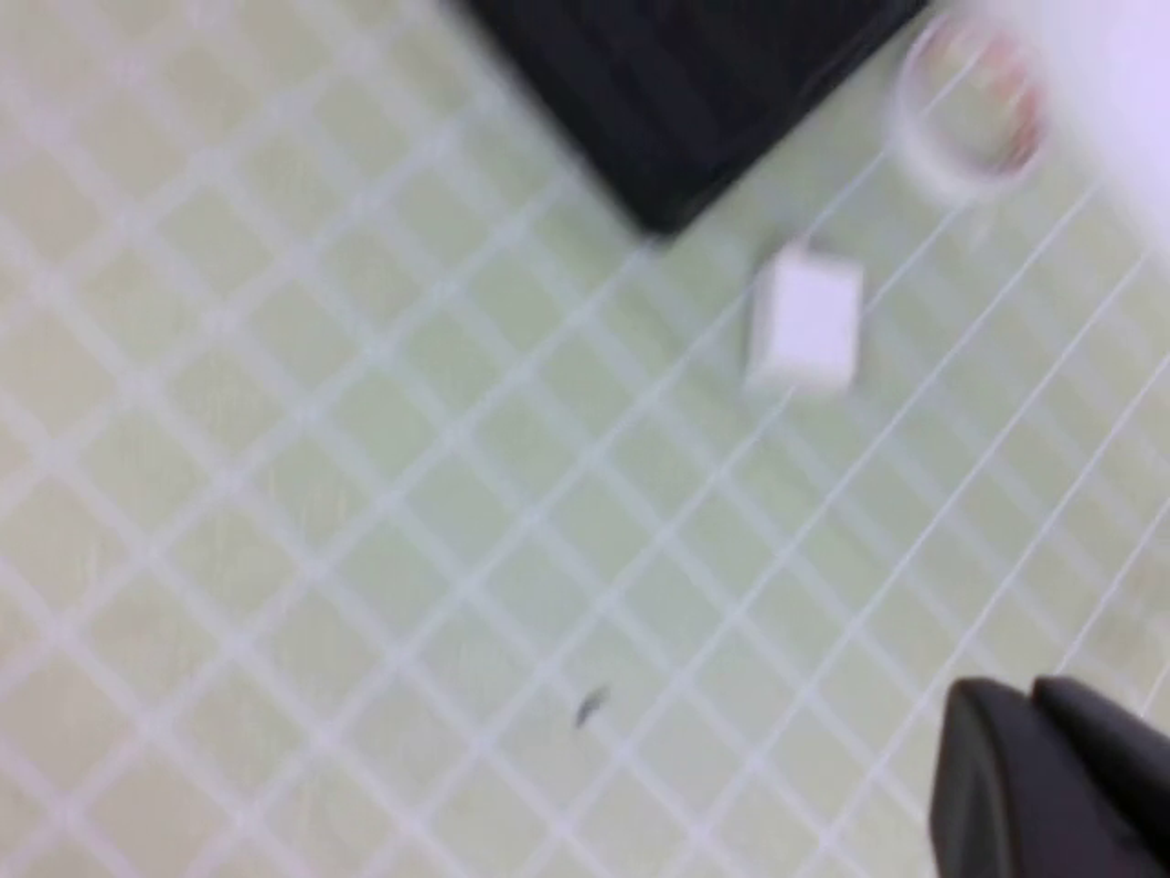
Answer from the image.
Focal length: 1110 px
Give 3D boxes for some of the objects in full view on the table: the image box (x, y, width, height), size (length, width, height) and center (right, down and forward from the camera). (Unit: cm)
- white box: [748, 243, 117, 152], [6.2, 4.8, 2.7], [10.1, -5.4, 52.5] cm

